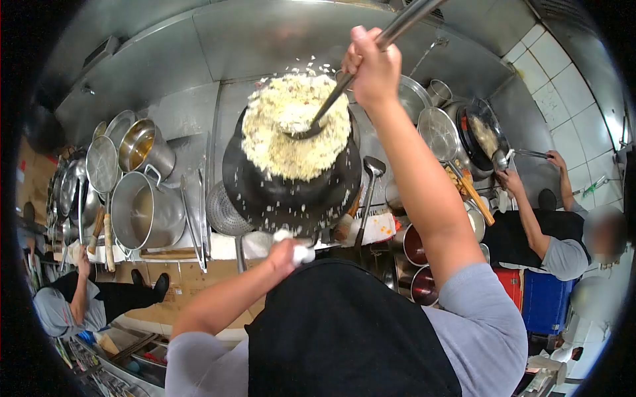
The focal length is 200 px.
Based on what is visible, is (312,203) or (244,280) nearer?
(244,280)

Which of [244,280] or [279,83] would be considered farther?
[279,83]

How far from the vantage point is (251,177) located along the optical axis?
664mm

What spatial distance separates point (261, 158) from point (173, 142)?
527 millimetres

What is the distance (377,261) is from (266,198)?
30.67 inches

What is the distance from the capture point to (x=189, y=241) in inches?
26.18

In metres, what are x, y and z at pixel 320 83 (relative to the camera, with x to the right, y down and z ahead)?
(-0.023, -0.332, 0.535)

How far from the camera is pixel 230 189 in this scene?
0.588 meters

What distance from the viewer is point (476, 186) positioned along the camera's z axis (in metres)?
1.082

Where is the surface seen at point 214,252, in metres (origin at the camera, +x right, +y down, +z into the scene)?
(-0.428, 0.213, 0.664)

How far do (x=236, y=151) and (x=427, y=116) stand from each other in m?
0.793

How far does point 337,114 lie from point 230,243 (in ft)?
1.942

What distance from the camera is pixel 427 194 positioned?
296 millimetres

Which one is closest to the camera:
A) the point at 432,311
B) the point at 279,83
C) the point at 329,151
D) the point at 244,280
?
the point at 432,311

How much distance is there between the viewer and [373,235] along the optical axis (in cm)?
80.1

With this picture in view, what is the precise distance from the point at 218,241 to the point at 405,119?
2.383 feet

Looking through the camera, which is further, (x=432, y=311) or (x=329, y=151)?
(x=329, y=151)

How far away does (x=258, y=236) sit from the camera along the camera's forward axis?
70.7 centimetres

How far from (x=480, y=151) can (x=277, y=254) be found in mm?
1256

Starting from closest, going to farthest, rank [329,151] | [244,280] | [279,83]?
[244,280] → [279,83] → [329,151]

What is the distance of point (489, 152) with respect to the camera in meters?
0.924

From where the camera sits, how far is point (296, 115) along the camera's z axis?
59.3 centimetres

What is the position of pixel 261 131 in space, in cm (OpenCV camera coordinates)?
(-21.9, -21.5, 62.7)
